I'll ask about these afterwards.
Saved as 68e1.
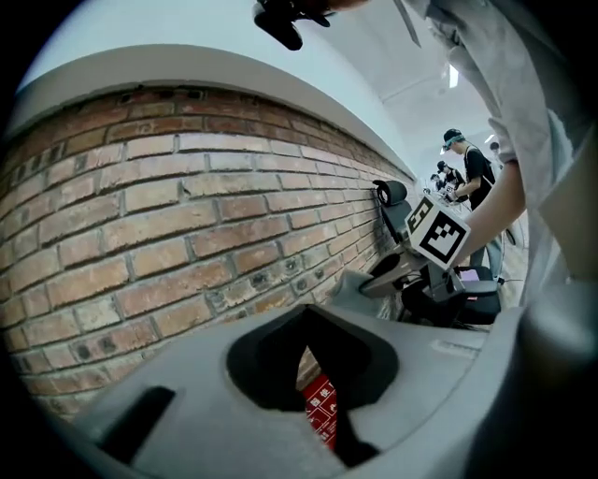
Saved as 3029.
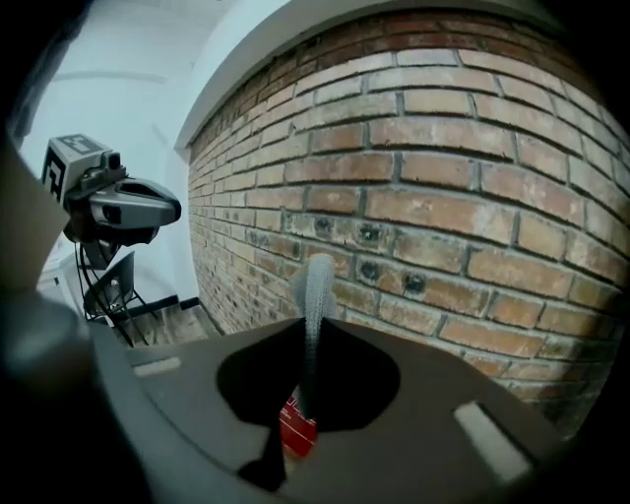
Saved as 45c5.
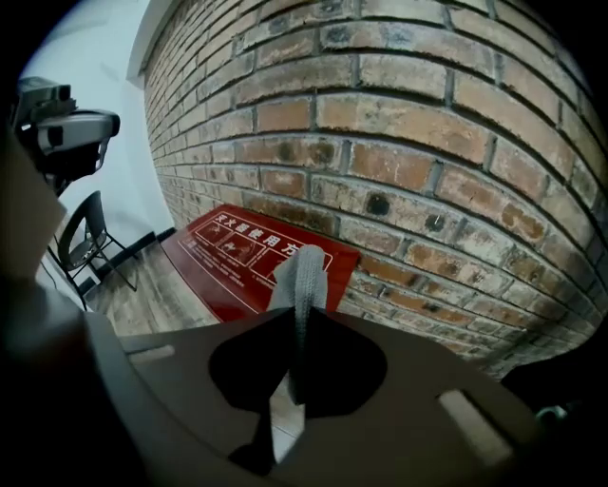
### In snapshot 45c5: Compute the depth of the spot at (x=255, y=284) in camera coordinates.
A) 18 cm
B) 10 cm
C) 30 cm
A)

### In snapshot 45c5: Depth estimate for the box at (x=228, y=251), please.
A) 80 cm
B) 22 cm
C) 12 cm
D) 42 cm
B)

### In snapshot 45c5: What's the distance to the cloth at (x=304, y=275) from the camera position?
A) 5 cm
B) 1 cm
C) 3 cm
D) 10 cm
D)

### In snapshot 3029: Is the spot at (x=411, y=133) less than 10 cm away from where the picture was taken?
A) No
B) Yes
A)

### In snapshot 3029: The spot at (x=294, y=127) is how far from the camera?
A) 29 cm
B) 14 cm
A)

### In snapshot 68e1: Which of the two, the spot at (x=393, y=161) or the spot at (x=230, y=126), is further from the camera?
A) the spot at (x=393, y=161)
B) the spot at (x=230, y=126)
A)

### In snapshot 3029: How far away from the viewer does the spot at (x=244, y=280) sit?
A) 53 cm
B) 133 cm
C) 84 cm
A)

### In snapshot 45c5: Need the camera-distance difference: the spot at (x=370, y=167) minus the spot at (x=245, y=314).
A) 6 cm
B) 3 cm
B)

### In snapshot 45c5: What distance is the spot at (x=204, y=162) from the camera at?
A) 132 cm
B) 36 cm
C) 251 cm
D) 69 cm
B)

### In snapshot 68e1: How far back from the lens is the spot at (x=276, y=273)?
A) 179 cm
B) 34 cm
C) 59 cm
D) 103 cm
B)

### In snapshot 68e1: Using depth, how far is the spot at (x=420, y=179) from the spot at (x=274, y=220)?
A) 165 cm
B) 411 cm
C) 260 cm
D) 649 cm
B)

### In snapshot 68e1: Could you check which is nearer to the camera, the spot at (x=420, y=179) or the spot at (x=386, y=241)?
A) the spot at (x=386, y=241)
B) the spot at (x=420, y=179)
A)

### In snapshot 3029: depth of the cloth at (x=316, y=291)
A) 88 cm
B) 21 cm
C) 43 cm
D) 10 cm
D)

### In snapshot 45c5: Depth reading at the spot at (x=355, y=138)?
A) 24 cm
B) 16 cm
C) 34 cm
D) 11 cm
B)

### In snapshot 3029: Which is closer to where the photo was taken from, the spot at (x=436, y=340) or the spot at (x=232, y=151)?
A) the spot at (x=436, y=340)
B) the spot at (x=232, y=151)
A)

